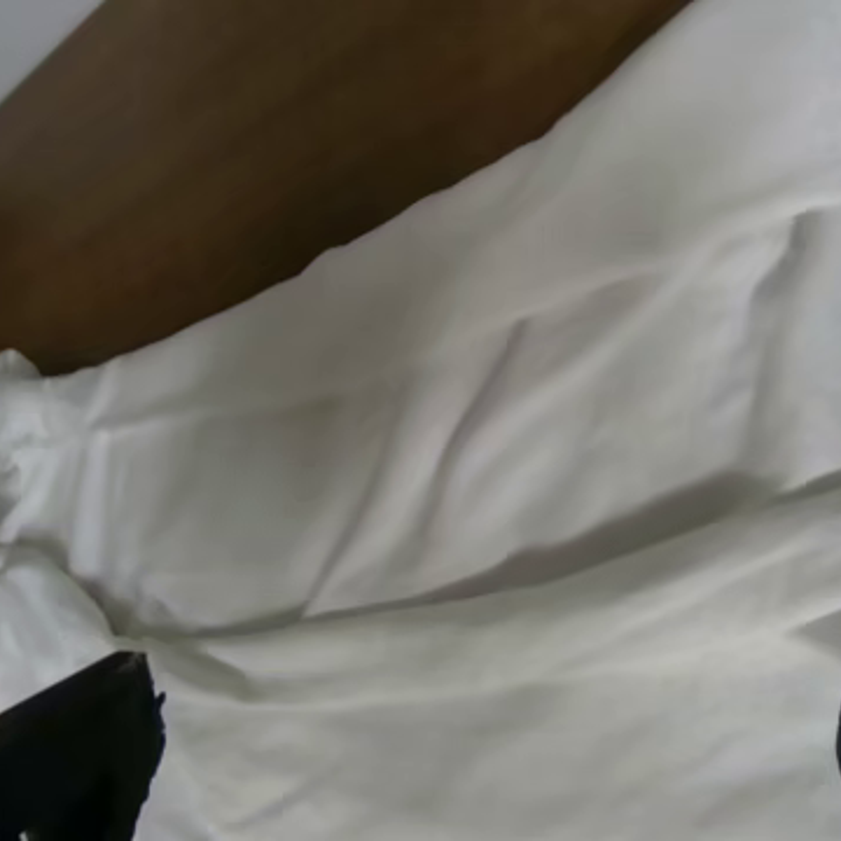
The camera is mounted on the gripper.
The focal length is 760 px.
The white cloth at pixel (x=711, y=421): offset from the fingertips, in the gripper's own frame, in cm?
6.4 centimeters right, 2.6 centimeters down, 13.9 centimeters forward
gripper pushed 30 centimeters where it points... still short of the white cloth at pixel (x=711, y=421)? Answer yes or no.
no
